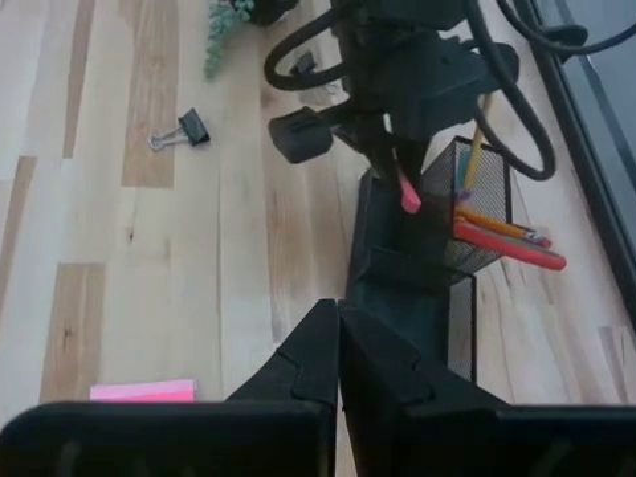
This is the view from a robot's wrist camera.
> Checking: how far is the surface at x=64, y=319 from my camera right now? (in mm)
330 millimeters
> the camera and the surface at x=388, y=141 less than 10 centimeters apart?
No
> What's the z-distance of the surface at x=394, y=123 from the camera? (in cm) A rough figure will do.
30 centimeters
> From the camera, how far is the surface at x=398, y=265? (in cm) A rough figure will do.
39 centimeters
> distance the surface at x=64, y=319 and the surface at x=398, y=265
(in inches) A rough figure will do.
11 inches
